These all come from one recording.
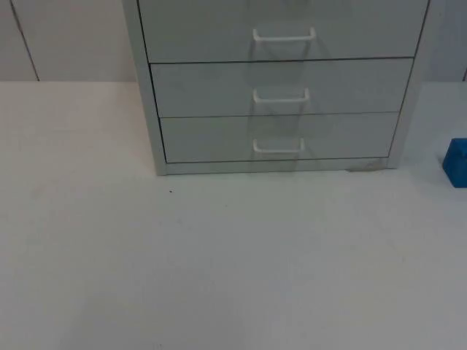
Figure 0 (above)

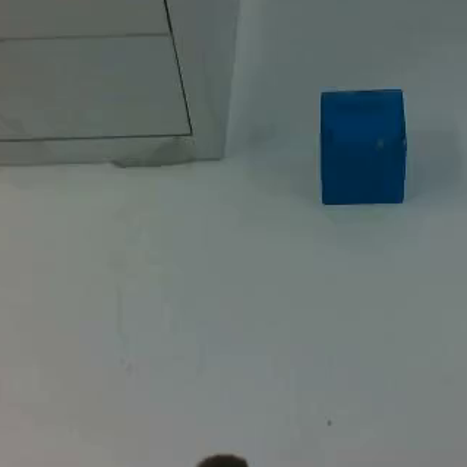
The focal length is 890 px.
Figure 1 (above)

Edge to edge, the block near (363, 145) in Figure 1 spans 5.0 cm.
